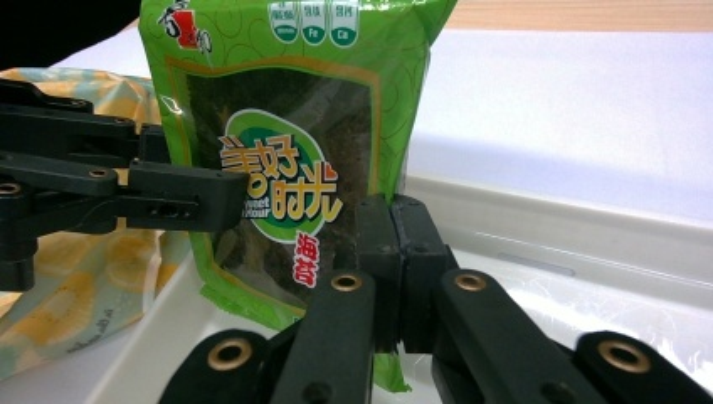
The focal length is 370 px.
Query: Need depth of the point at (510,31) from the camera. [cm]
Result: About 30.2 cm from the camera.
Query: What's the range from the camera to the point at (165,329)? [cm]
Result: 17.3 cm.
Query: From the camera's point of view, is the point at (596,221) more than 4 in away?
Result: Yes
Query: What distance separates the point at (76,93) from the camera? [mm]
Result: The depth is 243 mm.
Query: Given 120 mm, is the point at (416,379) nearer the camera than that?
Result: No
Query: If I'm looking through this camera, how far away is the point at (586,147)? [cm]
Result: Depth: 21.6 cm.
